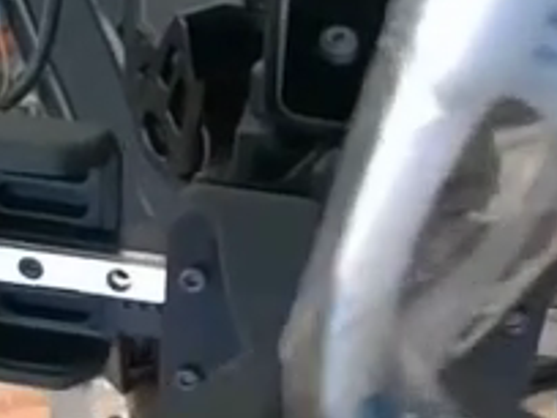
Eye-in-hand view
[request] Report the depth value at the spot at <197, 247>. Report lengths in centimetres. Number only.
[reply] 17.8
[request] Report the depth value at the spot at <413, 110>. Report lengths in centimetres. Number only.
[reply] 9.0
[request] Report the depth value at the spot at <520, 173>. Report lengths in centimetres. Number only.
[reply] 9.3
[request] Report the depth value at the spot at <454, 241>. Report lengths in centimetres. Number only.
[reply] 9.6
